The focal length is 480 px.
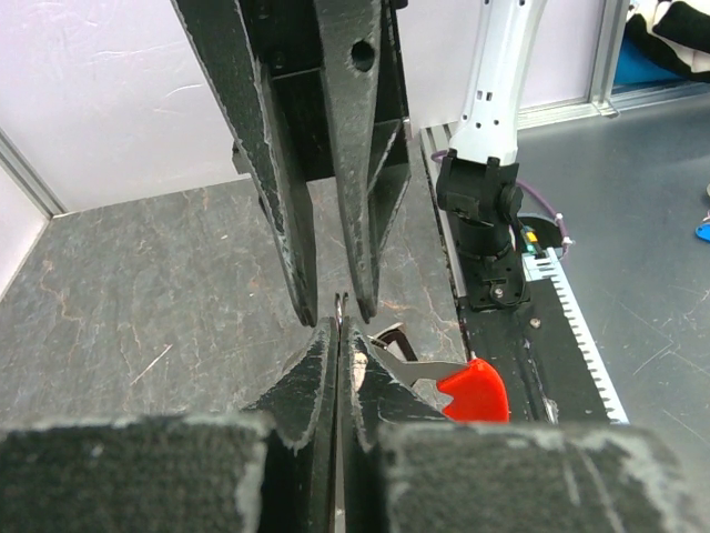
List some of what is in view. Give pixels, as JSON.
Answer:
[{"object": "thin silvery keyring", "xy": [341, 307]}]

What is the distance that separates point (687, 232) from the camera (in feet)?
1.913

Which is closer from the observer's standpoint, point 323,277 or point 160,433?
point 160,433

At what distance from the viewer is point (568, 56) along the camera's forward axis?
75.6 centimetres

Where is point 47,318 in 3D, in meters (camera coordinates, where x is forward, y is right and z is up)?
(0.705, -0.462, -0.077)

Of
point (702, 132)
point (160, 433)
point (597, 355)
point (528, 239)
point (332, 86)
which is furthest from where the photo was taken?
point (702, 132)

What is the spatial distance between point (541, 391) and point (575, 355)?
56 millimetres

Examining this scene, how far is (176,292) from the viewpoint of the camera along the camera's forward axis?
0.688m

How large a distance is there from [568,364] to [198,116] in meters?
0.679

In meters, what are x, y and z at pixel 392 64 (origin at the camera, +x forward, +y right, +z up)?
(0.174, 0.013, 0.073)

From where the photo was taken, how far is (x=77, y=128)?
81.5 cm

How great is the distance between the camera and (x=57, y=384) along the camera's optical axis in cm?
61.4

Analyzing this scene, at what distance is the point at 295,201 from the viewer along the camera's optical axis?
158mm

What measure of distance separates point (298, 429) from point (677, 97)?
3.013 feet

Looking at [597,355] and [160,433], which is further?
[597,355]

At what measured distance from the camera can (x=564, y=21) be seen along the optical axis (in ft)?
2.358

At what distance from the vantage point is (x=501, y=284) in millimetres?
572

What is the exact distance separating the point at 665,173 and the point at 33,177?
1042 mm
